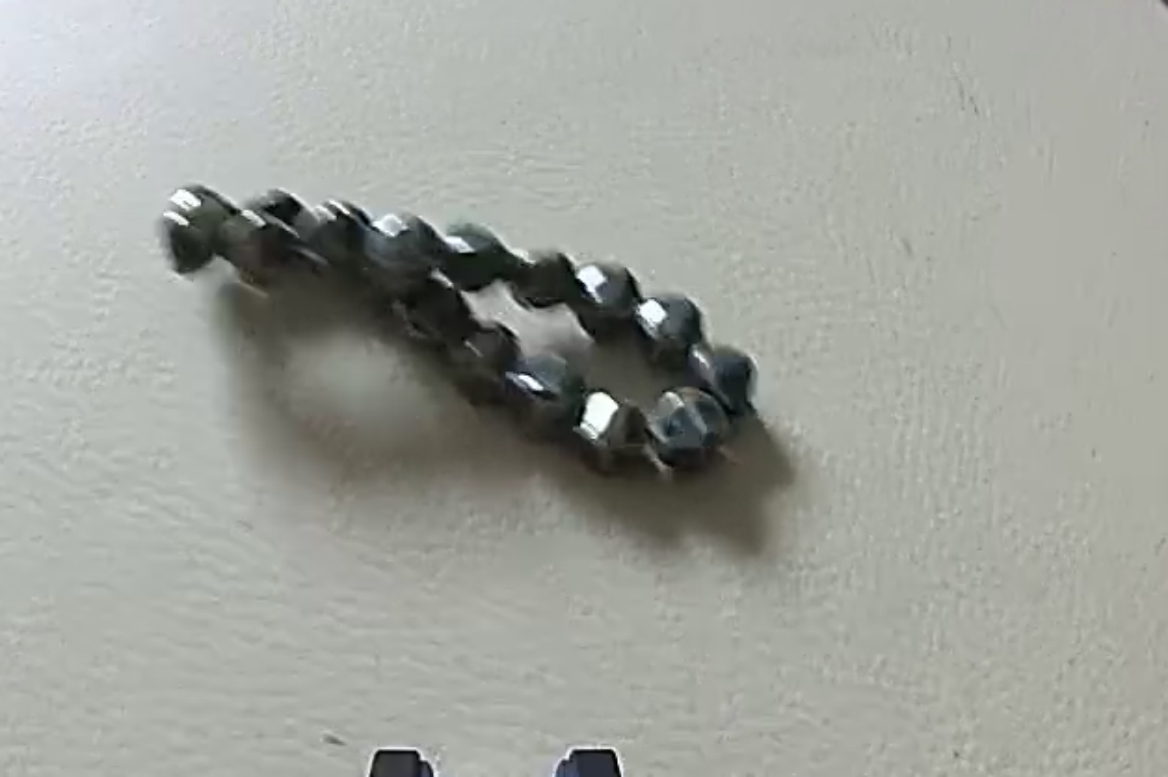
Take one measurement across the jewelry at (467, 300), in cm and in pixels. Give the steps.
Physical size ≈ 7.1 cm
Opposite edges: (251, 199), (731, 424)
Apparent size = √((731 − 251)² + (424 − 199)²) = 530 px
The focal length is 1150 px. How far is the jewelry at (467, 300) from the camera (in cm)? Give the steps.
Distance = focal length × physical size ÷ apparent size = 1150 × 7.1 ÷ 530 = 15.4 cm
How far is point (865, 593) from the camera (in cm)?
14.2
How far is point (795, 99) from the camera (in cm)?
18.0
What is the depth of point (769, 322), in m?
0.160
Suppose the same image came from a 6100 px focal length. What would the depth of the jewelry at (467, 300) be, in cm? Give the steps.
Distance = focal length × physical size ÷ apparent size = 6100 × 7.1 ÷ 530 = 81.7 cm
